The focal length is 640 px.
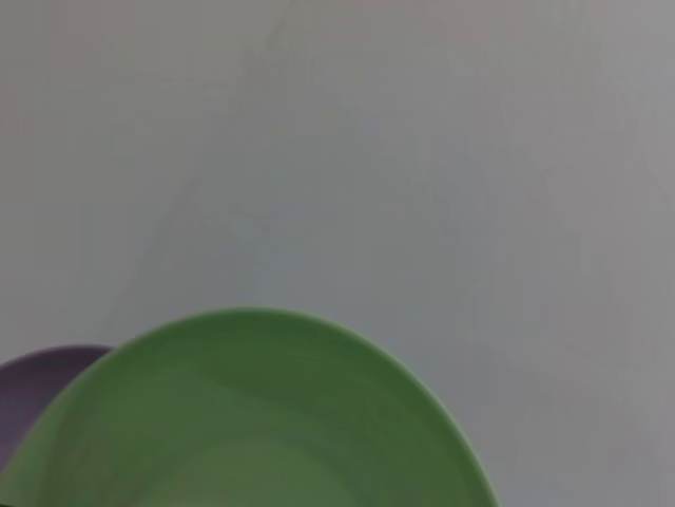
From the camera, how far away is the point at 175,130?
0.63 m

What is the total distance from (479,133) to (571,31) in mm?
137

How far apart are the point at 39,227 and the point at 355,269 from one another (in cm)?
30.5

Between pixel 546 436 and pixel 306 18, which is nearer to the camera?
pixel 546 436

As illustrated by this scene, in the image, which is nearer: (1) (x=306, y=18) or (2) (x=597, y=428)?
(2) (x=597, y=428)

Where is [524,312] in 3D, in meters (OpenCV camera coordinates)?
(0.156, 0.049, 0.554)

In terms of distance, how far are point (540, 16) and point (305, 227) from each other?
1.014 ft

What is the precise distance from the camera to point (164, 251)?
23.60 inches

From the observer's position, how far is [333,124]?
0.62 m

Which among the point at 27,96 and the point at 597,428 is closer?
the point at 597,428

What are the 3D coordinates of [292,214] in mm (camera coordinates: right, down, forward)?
(-49, -38, 600)

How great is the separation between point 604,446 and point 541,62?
351 mm

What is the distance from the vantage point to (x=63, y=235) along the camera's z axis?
0.61 metres

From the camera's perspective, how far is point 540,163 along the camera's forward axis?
0.59 m

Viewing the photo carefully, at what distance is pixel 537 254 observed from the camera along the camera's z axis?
22.30 inches

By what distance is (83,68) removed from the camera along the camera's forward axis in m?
0.66

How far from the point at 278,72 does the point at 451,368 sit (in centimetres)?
33.5

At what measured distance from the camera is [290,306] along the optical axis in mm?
575

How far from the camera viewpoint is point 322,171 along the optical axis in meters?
0.61

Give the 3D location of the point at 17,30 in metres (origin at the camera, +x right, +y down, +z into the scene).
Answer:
(-0.344, -0.237, 0.678)

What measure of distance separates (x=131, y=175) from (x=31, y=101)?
13.8 centimetres
